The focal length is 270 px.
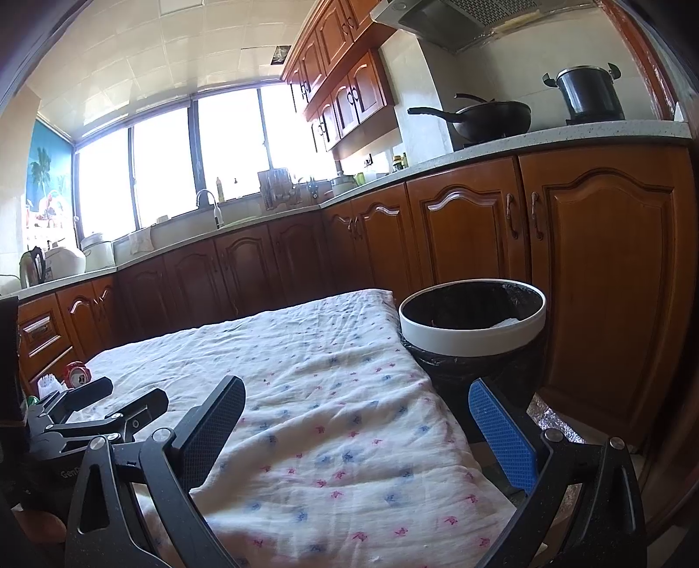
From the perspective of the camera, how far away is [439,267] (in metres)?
0.883

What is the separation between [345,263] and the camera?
61.64 inches

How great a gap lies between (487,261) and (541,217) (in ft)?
0.728

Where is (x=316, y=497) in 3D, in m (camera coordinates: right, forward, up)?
(-0.026, 0.142, -0.131)

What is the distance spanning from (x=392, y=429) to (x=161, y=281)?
5.371 feet

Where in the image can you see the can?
[77,375]

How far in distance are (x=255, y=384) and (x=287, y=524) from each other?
0.202 metres

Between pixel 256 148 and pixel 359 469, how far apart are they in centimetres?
248.8

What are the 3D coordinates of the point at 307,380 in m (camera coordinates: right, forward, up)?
(-0.052, 0.288, -0.091)

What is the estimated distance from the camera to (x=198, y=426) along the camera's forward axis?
0.069m

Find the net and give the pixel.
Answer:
[49,385]

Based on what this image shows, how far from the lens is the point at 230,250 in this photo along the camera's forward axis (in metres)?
1.477

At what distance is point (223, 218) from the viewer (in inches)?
70.39

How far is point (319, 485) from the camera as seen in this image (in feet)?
0.499

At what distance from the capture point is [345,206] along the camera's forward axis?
1.356 meters

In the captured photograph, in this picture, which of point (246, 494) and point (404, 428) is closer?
point (246, 494)

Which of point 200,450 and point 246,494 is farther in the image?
point 246,494

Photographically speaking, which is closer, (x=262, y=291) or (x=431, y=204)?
(x=431, y=204)

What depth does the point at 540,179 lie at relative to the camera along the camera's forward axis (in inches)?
18.16
